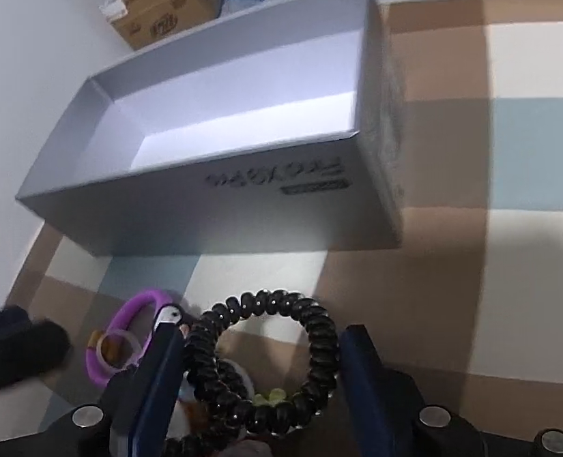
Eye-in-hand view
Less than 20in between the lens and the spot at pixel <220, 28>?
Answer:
Yes
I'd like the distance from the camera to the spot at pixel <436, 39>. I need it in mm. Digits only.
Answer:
209
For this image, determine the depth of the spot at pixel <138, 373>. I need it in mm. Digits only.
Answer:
88
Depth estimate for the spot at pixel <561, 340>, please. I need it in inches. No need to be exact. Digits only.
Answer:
4
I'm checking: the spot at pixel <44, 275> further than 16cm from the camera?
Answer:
Yes
